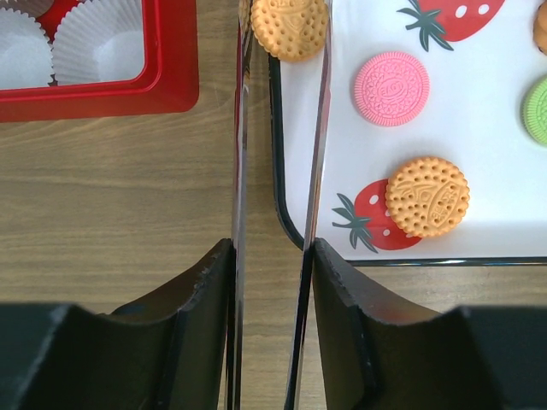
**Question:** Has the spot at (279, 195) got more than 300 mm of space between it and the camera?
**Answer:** no

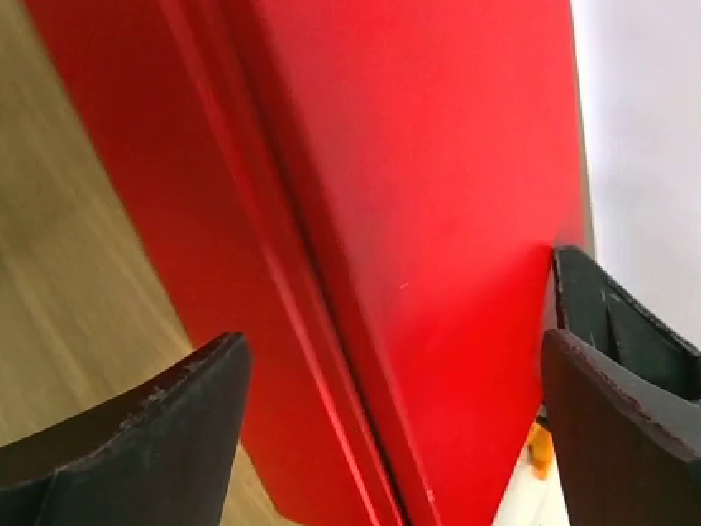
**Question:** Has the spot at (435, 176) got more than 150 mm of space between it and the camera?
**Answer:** yes

